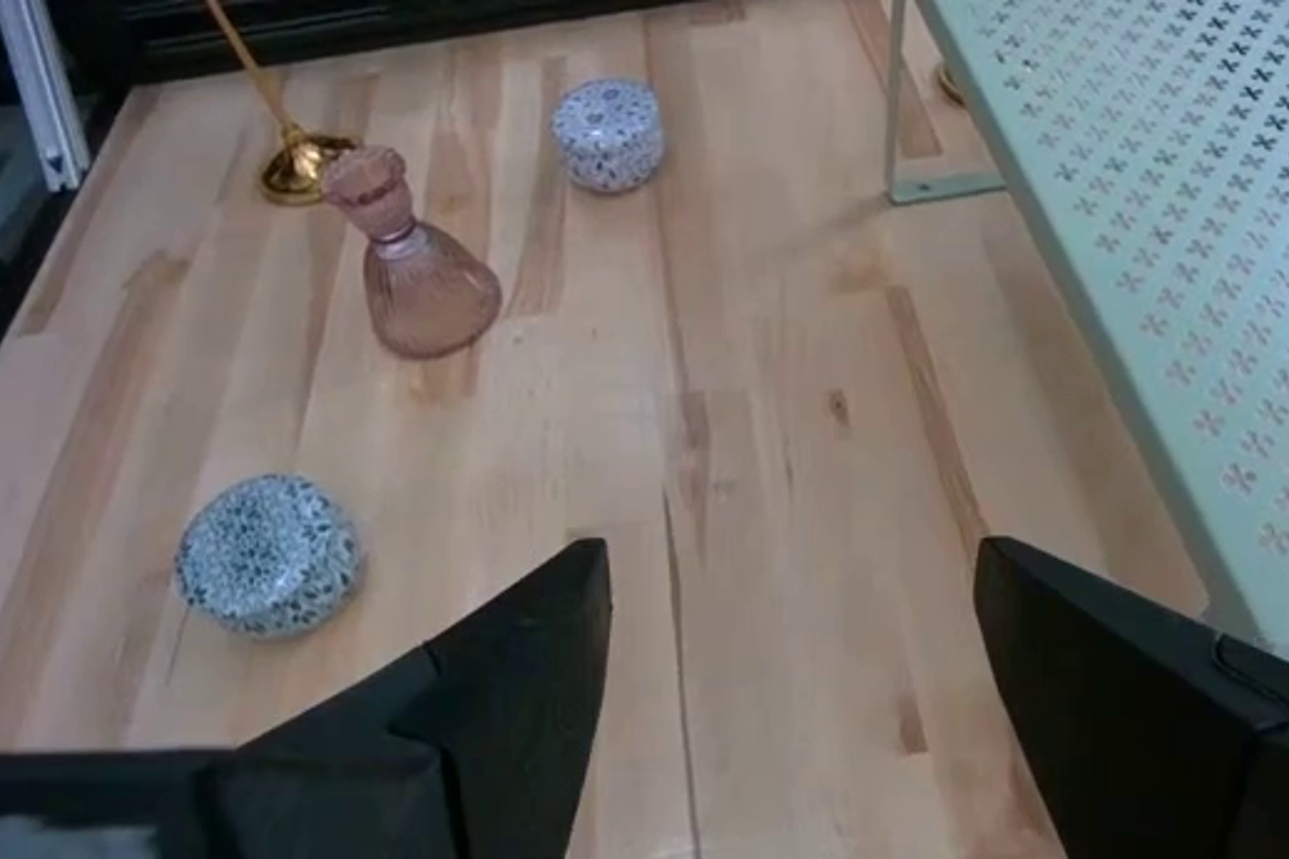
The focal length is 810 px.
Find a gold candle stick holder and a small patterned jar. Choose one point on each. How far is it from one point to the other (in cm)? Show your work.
Gold candle stick holder: at (287, 175), depth ≈ 50.1 cm
Small patterned jar: at (608, 113), depth ≈ 44.5 cm
Offset in the image plane ≈ 21.0 cm
Depth offset = 50.1 - 44.5 = 5.6 cm
Total distance = √(offset in the image plane² + depth offset²) = √(21.0² + 5.6²) = 21.7 cm
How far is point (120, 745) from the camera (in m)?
0.316
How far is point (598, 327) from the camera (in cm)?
41.4
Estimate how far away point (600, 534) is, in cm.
35.0
